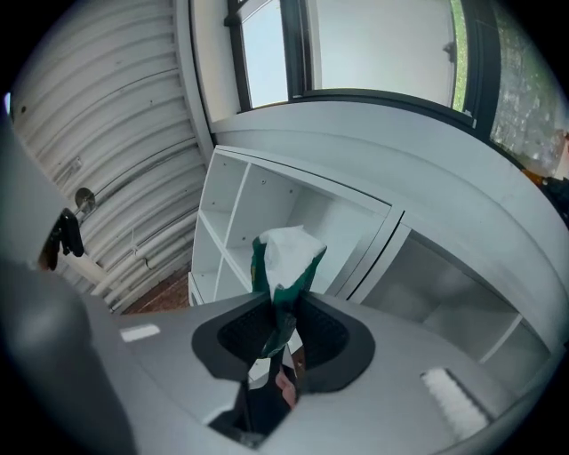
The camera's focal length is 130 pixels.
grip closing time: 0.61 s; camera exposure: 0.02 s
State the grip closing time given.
0.61 s
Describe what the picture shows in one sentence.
A gripper with black fingers holds a green and white package in front of white shelving units beneath a window.
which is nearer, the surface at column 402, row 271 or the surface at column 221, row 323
Looking at the surface at column 402, row 271 and the surface at column 221, row 323, the camera sits closer to the surface at column 221, row 323.
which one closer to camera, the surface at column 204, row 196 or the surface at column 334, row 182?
The surface at column 204, row 196 and the surface at column 334, row 182 differ in depth, and the closer of them is the surface at column 334, row 182.
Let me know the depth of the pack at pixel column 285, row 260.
The range from the camera to the pack at pixel column 285, row 260 is 10.2 centimetres.
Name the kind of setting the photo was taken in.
It is an indoor space with white shelving, windows and a ribbed white wall.
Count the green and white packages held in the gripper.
There is one green and white package in the gripper.
